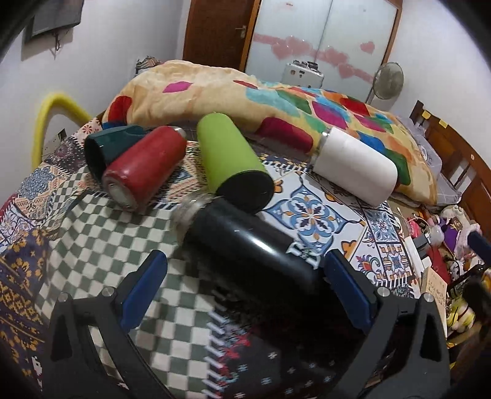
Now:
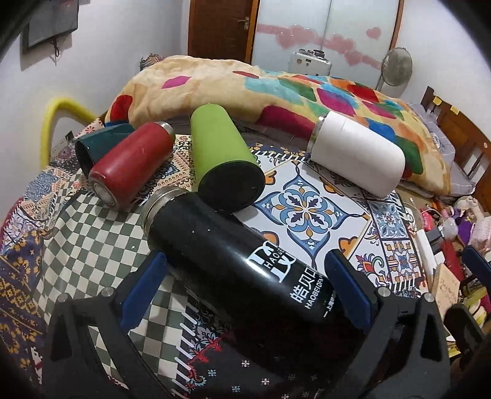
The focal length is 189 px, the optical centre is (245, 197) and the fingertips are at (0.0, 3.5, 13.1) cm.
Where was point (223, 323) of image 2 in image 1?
[250, 319]
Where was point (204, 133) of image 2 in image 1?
[217, 142]
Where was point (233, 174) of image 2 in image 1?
[248, 182]
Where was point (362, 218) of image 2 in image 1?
[359, 224]
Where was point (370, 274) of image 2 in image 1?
[369, 273]
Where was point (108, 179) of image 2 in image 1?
[128, 180]
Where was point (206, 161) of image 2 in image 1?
[222, 169]
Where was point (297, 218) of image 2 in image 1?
[305, 223]
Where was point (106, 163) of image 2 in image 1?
[123, 163]
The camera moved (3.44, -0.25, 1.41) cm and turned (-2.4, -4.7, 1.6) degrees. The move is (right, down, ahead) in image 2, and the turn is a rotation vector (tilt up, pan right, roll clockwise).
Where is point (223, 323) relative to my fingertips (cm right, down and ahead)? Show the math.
Same point in image 1: (250, 319)
Lens distortion: too large to triangulate
Depth by eye ≈ 12.3 cm
Right of the camera ≈ -1.8 cm
Down from the camera ≈ 9.8 cm
From the fingertips = (right, down, depth) − fingertips = (-1.8, 9.8, 12.3) − (0.0, 3.5, 13.1) = (-1.8, 6.3, -0.8) cm
Is that point where the fingertips would close? no
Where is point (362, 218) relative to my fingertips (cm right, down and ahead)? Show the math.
Same point in image 1: (359, 224)
Lens distortion: too large to triangulate
Depth by eye ≈ 21.3 cm
Right of the camera ≈ 15.4 cm
Down from the camera ≈ 2.7 cm
From the fingertips = (right, down, depth) − fingertips = (15.4, 2.7, 21.3) − (0.0, 3.5, 13.1) = (15.4, -0.8, 8.2) cm
Is that point where the fingertips would close? no
